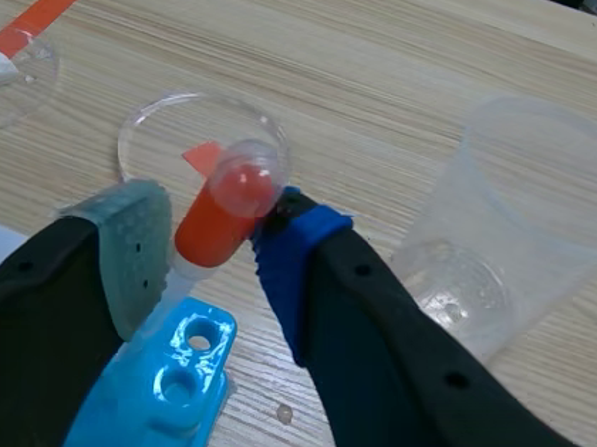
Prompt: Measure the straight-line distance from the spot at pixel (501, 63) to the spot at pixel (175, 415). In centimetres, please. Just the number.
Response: 35.6

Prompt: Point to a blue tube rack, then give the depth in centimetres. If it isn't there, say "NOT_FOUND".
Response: (155, 422), 14.5 centimeters

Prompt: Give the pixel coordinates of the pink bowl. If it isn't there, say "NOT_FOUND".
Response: NOT_FOUND

